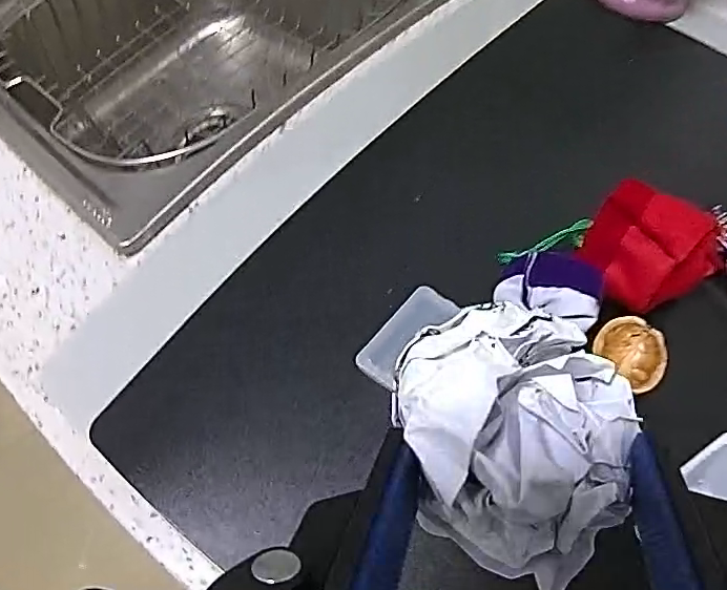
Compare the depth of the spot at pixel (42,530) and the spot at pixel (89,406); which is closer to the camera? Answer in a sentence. Between the spot at pixel (42,530) and the spot at pixel (89,406), the one that comes first in depth is the spot at pixel (89,406).
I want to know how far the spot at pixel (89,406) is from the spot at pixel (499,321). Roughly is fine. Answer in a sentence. The direct distance between the spot at pixel (89,406) and the spot at pixel (499,321) works out to 22 cm.
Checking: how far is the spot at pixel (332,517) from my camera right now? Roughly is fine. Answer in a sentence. The z-distance from the camera to the spot at pixel (332,517) is 9 cm.
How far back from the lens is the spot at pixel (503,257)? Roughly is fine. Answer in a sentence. Relative to the camera, the spot at pixel (503,257) sits at a depth of 31 cm.
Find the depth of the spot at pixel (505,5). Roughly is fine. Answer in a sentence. From where the picture was taken, the spot at pixel (505,5) is about 43 cm away.
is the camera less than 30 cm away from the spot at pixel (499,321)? Yep.
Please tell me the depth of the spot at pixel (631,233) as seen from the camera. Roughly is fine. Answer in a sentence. Looking through the camera, the spot at pixel (631,233) is about 26 cm away.
